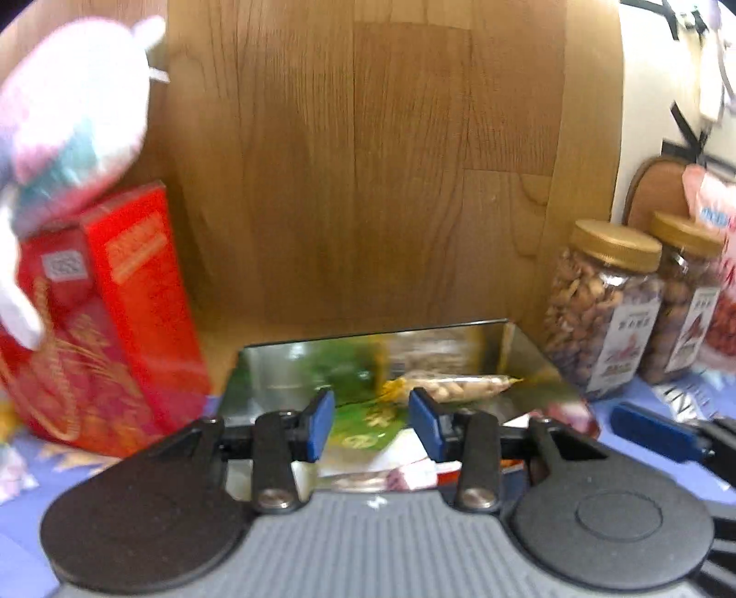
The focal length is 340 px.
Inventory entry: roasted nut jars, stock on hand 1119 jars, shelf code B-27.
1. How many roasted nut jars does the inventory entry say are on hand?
The entry lists 1119 jars on hand.
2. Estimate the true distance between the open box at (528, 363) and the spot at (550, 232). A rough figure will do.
about 15 centimetres
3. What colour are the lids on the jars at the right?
Gold
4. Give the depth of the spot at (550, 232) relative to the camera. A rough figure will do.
about 30 centimetres
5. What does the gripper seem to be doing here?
It seems to be reaching toward a container of packets, perhaps to pick one up or put one down.
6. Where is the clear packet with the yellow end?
It is in the open, shiny-sided container in the middle.
